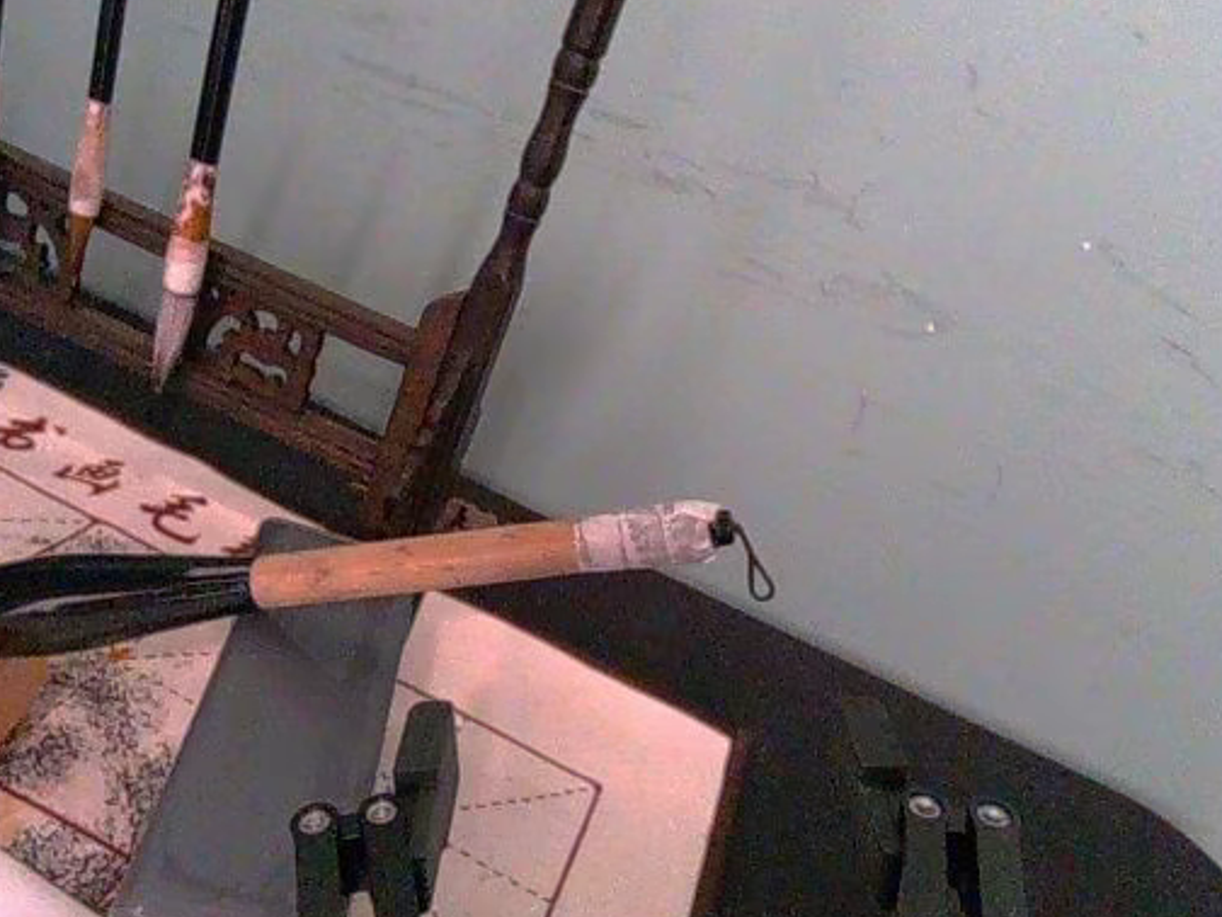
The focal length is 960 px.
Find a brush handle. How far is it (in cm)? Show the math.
Position in the image: (670, 534)
Edge pixels: (250, 589), (714, 528)
Apparent size = sqrt((714 - 250)^2 + (589 - 528)^2) = 468 px
Real size ≈ 11.3 cm
Distance = focal length * real size / apparent size = 960 * 11.3 / 468 = 23.2 cm
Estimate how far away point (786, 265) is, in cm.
39.0
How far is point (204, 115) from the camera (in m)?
0.291
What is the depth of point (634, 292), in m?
0.412
